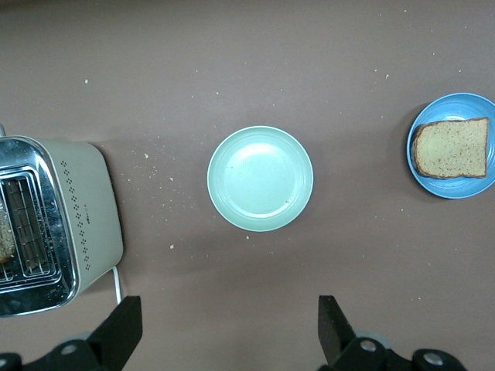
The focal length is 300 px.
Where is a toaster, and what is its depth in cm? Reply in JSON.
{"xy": [60, 235], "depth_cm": 40.8}
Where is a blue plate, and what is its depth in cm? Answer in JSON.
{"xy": [458, 106], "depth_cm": 56.9}
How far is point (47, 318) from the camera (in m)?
0.608
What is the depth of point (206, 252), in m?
0.600
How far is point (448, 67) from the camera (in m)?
0.569
